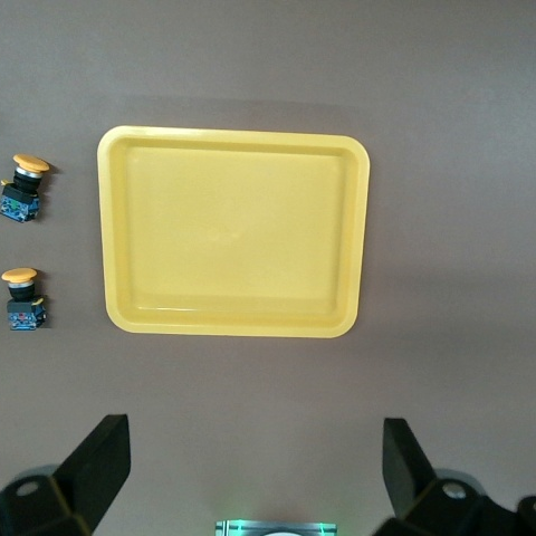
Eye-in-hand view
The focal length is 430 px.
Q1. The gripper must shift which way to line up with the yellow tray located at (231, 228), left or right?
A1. Left.

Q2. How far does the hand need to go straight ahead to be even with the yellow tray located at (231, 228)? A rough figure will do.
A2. Approx. 420 mm.

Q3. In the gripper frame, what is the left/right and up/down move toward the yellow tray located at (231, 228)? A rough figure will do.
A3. 62 mm to the left, 66 mm up.

